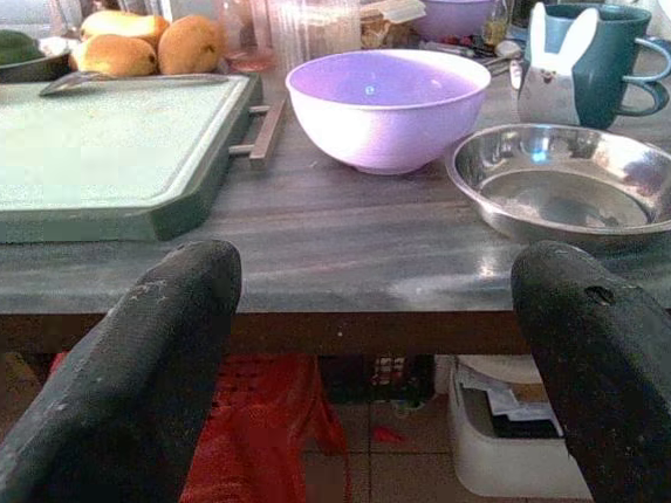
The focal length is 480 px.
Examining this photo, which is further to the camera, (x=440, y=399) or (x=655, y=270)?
(x=440, y=399)

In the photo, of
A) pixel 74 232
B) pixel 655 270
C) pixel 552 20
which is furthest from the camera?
pixel 552 20

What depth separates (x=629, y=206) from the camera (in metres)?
0.278

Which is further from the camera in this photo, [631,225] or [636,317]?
[631,225]

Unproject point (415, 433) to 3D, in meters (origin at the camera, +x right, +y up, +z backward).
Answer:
(0.159, -0.360, -0.937)

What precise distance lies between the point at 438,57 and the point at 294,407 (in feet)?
1.276

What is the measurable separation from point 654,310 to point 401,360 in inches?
35.21

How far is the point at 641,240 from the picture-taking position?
23.3 centimetres

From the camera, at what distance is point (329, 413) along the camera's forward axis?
0.789 metres

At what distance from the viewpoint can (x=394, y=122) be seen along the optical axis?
0.277 meters

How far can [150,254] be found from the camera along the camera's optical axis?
27.3cm

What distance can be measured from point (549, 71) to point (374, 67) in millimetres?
136

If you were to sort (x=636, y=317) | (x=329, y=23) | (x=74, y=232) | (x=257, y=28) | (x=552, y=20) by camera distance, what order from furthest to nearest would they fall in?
(x=257, y=28) > (x=329, y=23) > (x=552, y=20) > (x=74, y=232) > (x=636, y=317)

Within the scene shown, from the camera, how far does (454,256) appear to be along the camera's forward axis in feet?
0.841

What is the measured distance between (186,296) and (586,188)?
291 mm

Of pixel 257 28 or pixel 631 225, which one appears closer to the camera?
pixel 631 225

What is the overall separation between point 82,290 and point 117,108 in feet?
0.800

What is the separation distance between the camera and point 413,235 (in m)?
0.275

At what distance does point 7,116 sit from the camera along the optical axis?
426 millimetres

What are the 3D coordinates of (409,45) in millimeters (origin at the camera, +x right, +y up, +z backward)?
(99, 276, -616)

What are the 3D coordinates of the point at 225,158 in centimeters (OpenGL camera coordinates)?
(-8.2, 7.0, -35.1)

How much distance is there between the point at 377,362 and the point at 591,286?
0.894m

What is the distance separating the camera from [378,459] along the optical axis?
2.957 feet
